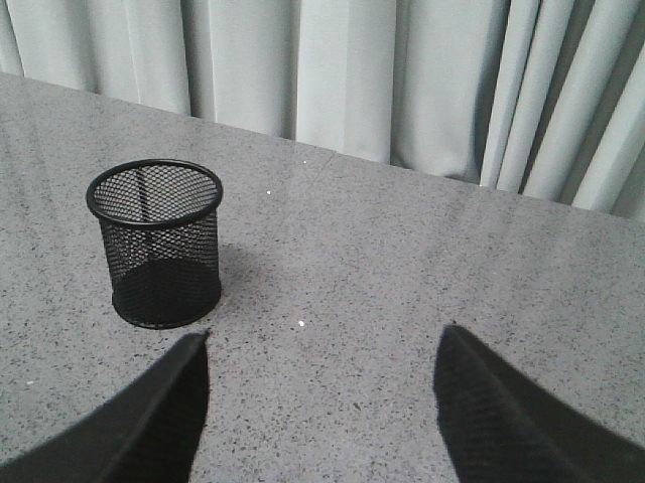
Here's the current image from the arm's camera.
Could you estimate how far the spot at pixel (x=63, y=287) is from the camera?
The depth is 39.2cm.
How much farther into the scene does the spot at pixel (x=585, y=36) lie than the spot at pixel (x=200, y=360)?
The spot at pixel (x=585, y=36) is 41.9cm farther back.
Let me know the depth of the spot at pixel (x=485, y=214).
It's about 54.5cm away.
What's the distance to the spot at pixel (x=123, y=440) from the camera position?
I'd say 7.1cm.
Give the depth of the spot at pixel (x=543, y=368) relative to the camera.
The camera is 37.2cm from the spot at pixel (x=543, y=368).
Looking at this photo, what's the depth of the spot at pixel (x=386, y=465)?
I'd estimate 29.8cm.
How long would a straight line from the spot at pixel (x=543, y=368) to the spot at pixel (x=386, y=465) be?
That's roughly 15.2cm.
